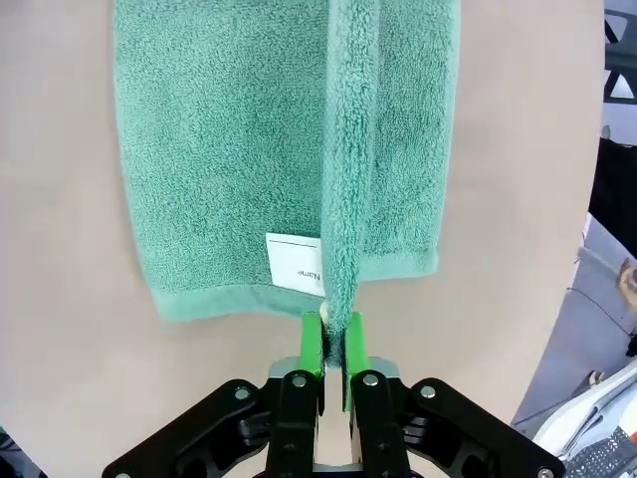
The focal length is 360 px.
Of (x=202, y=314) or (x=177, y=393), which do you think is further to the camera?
(x=177, y=393)

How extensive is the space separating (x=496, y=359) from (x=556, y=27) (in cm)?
29.3

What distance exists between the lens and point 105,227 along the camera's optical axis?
0.610 feet

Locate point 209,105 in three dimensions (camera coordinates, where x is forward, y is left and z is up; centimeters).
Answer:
(16.9, 5.6, 7.1)

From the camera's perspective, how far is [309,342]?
132mm

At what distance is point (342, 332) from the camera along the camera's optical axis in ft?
0.49

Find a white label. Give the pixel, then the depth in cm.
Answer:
[296, 265], 20.8 cm

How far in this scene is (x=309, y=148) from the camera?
0.612 ft

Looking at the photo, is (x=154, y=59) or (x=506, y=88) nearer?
(x=154, y=59)

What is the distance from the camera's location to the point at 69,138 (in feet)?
0.53

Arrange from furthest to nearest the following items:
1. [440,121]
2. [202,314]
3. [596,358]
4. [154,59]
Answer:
[596,358] > [202,314] > [440,121] > [154,59]

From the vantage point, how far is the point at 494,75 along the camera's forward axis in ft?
0.63

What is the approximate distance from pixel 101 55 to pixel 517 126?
25.5 cm

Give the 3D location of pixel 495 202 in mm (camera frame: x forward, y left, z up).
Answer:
(231, -122, 29)

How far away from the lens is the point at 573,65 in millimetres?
195

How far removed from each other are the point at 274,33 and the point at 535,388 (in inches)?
97.62

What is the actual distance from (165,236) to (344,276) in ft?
0.36

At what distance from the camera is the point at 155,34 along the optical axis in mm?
147
